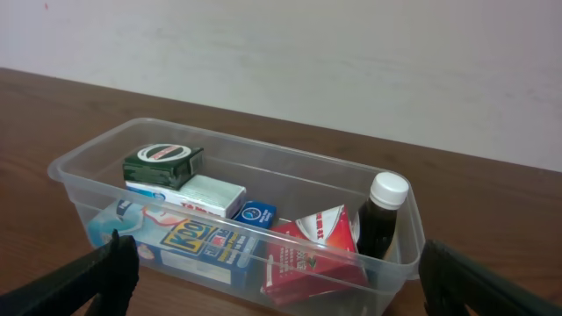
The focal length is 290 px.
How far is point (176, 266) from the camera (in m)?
0.260
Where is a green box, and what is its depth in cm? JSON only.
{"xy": [162, 162], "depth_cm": 29.3}
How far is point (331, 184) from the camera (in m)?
0.314
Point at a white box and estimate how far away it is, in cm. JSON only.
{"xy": [206, 193], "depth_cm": 29.6}
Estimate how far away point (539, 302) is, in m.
0.059
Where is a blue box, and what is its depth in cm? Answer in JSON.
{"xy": [194, 247], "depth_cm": 23.4}
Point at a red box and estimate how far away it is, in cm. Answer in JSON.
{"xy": [317, 254], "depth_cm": 20.3}
